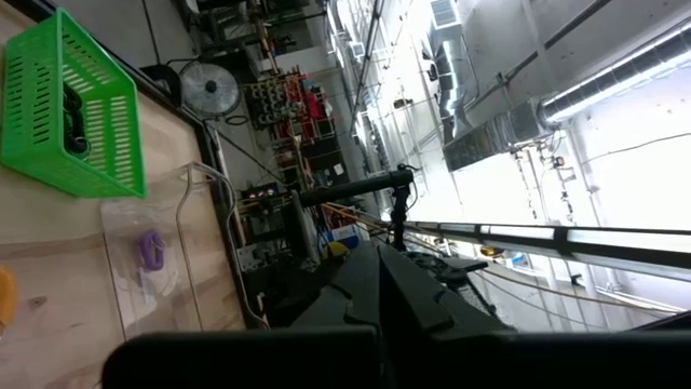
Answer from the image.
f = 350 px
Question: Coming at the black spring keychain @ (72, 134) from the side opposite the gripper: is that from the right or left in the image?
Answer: left

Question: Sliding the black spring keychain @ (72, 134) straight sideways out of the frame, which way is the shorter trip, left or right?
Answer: left

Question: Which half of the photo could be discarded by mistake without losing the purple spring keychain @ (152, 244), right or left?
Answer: right

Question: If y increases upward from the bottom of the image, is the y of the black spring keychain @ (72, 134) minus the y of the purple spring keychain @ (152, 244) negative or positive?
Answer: positive

